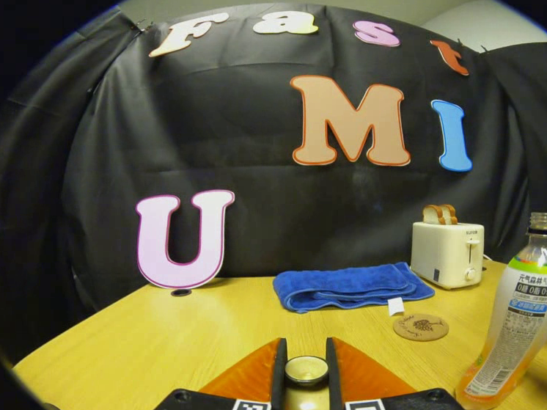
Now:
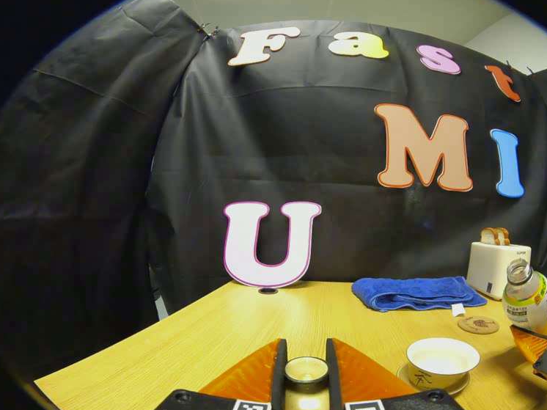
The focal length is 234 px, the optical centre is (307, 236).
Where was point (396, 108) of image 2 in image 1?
[316, 79]
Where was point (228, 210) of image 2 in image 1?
[139, 206]
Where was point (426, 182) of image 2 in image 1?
[352, 157]
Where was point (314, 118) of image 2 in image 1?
[226, 98]
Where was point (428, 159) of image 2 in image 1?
[354, 132]
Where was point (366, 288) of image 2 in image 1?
[284, 284]
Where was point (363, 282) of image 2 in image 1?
[283, 277]
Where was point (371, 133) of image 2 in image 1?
[288, 109]
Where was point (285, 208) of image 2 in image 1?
[196, 199]
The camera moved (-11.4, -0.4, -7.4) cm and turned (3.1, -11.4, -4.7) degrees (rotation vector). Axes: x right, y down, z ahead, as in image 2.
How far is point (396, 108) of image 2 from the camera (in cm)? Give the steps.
Same point in image 1: (316, 79)
Lens distortion: too large to triangulate
Depth by eye ≈ 63.9 cm
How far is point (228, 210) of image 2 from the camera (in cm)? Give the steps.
Same point in image 1: (139, 206)
Lens distortion: too large to triangulate
Depth by eye ≈ 75.4 cm
